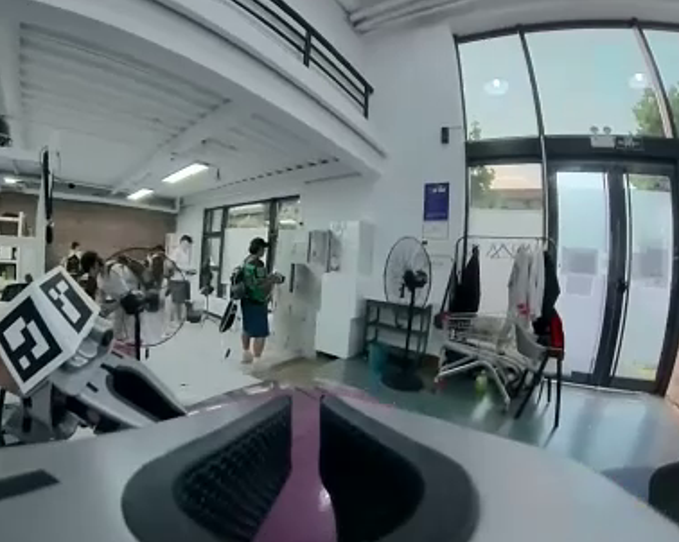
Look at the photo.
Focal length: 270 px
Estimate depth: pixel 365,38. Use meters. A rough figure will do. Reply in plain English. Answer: The distance from the camera to pixel 365,38 is 3.62 meters.
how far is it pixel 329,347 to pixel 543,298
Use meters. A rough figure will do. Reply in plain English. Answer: Pixel 543,298 lies at a distance from pixel 329,347 of about 2.44 meters.
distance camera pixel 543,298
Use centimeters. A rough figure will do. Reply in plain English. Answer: Pixel 543,298 sits 229 centimeters from the camera.
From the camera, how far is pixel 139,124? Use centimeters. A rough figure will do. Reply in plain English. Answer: Pixel 139,124 lies at roughly 248 centimeters from the camera.
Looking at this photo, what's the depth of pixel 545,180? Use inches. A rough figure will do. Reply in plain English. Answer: The estimated depth of pixel 545,180 from the camera is 105 inches.
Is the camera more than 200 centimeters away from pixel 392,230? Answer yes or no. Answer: Yes
